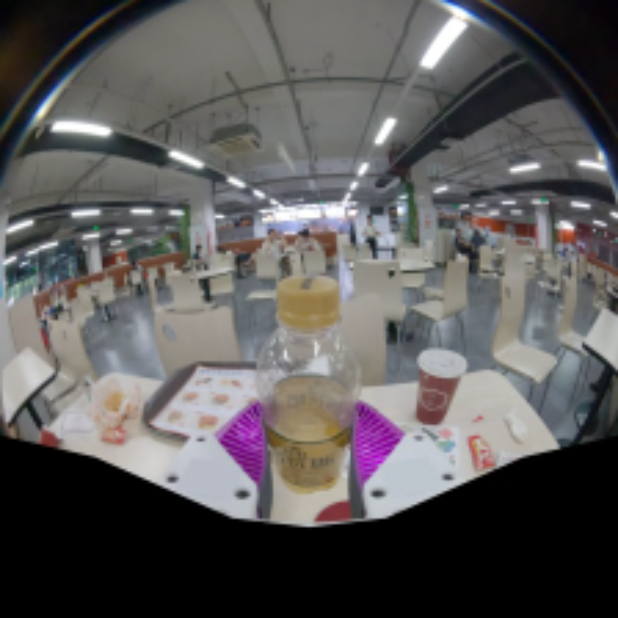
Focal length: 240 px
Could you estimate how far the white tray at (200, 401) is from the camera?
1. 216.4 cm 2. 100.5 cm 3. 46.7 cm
3. 46.7 cm
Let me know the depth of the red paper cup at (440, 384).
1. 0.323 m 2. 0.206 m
1. 0.323 m
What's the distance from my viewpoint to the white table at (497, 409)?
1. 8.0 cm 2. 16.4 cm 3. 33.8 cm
3. 33.8 cm
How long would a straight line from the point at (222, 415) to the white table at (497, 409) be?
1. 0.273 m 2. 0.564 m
2. 0.564 m
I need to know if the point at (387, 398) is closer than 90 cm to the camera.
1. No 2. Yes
2. Yes
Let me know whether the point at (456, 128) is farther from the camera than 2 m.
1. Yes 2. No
1. Yes
